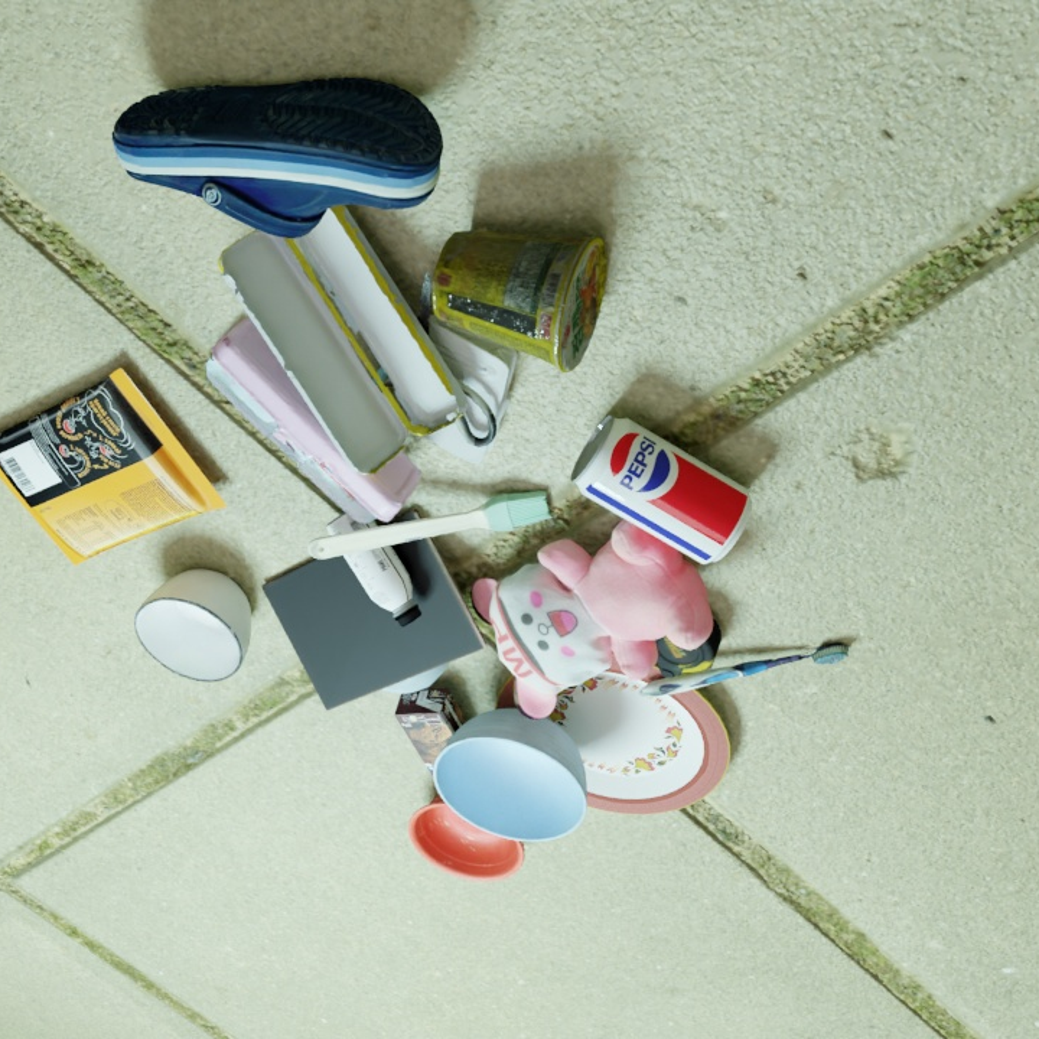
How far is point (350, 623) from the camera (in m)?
1.250
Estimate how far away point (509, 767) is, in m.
1.247
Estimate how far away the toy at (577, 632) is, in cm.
115.4
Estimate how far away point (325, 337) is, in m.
0.979
